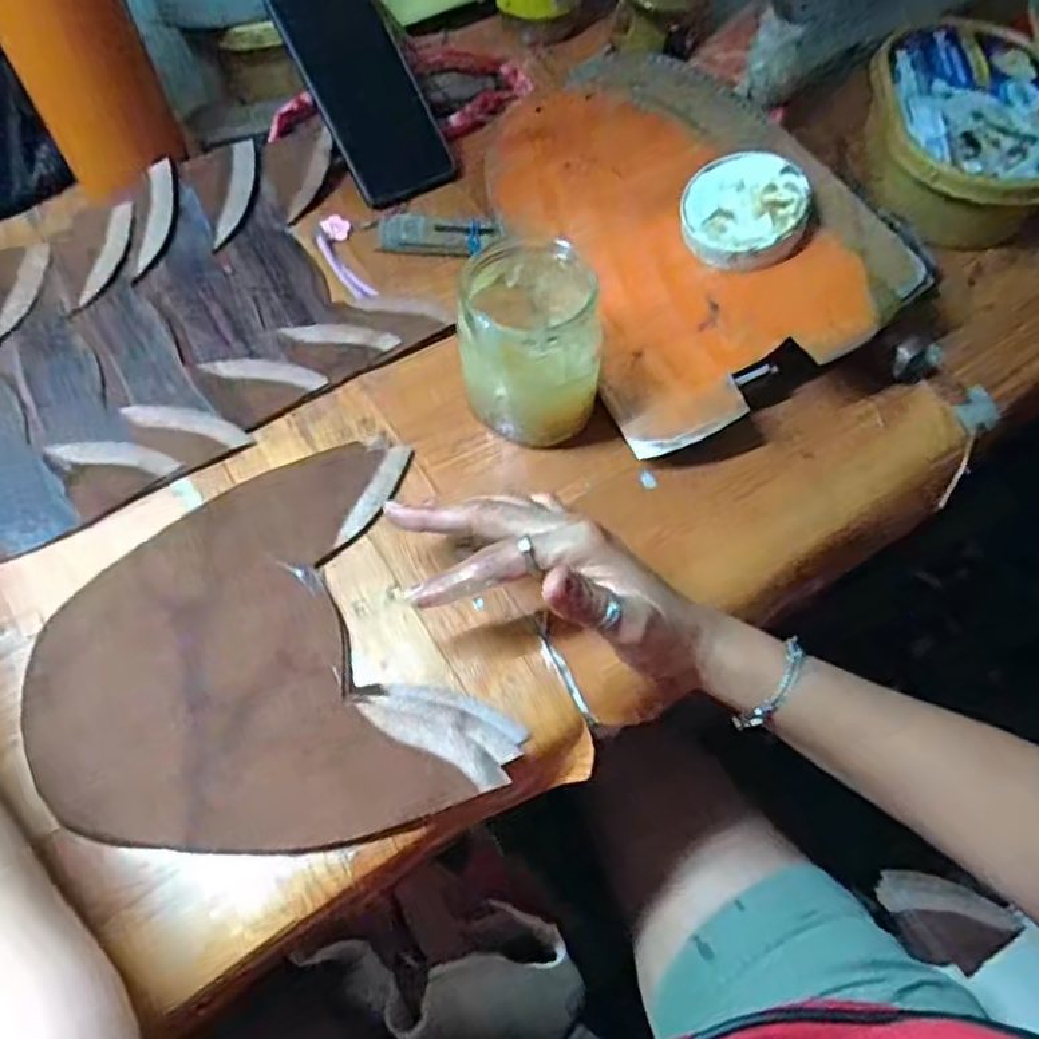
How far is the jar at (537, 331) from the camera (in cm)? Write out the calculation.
Opposite edges: (528, 240), (529, 448)
Physical span parallel to the image plane ~ 12.0 cm
Span in the image = sqrt((529 - 528)**2 + (448 - 240)**2) = 208 px
Focal length ~ 780 px
Distance from the camera = focal length * physical span / span in the image = 780 * 12.0 / 208 = 45.0 cm
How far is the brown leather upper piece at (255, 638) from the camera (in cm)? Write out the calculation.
Opposite edges: (405, 447), (68, 828)
Physical span parallel to the image plane ~ 26.5 cm
Span in the image = sqrt((405 - 68)**2 + (828 - 447)**2) = 509 px
Distance from the camera = focal length * physical span / span in the image = 780 * 26.5 / 509 = 40.6 cm
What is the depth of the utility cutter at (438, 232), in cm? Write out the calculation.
Opposite edges: (376, 229), (499, 237)
Physical span parallel to the image plane ~ 8.7 cm
Span in the image = sqrt((499 - 376)**2 + (237 - 229)**2) = 123 px
Distance from the camera = focal length * physical span / span in the image = 780 * 8.7 / 123 = 55.2 cm
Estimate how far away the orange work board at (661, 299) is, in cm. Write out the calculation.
Opposite edges: (546, 88), (738, 420)
Physical span parallel to the image plane ~ 25.6 cm
Span in the image = sqrt((738 - 546)**2 + (420 - 88)**2) = 384 px
Distance from the camera = focal length * physical span / span in the image = 780 * 25.6 / 384 = 52.0 cm
